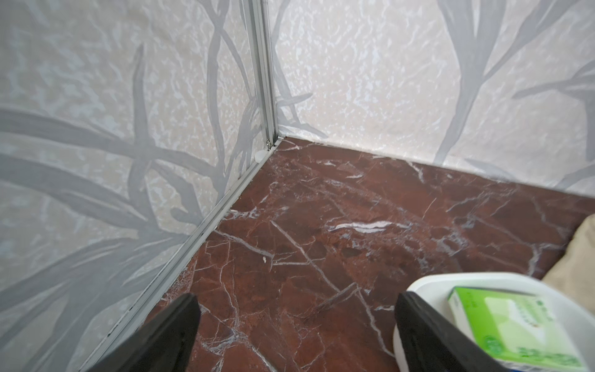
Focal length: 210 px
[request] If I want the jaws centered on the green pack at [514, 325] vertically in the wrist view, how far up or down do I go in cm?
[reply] 9.1 cm down.
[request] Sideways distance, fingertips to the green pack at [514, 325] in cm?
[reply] 18.5 cm to the right.
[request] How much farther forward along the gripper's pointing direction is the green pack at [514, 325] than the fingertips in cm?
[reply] Roughly 4.4 cm.
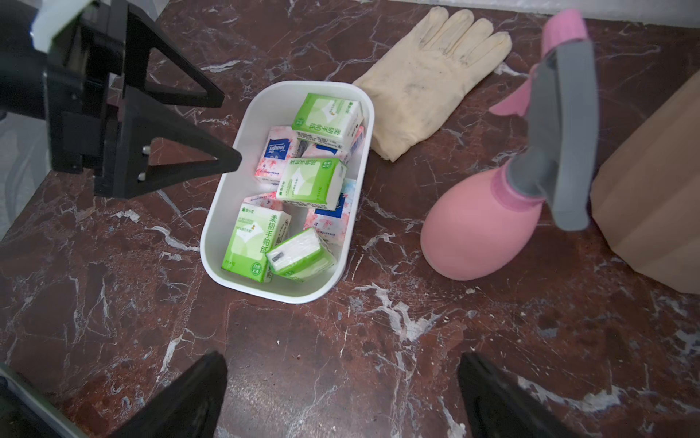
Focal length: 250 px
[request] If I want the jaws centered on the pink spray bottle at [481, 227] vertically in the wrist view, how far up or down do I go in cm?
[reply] 0.3 cm up.
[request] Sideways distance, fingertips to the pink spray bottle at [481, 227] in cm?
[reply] 10.1 cm to the right.
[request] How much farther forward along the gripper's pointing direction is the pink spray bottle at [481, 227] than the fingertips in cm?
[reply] Roughly 9.7 cm.
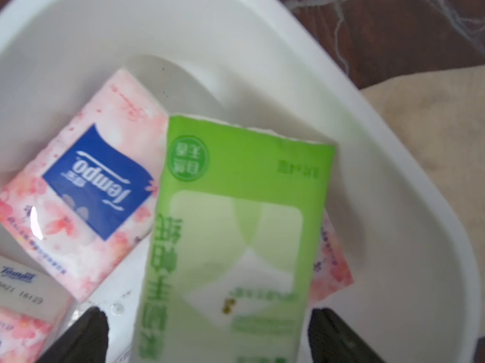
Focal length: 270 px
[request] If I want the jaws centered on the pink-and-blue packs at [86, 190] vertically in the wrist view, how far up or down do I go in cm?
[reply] 3.5 cm up.
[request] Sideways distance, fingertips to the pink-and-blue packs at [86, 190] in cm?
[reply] 4.6 cm to the left.
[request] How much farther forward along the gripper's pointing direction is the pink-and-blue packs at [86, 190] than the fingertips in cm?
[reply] Roughly 2.3 cm.
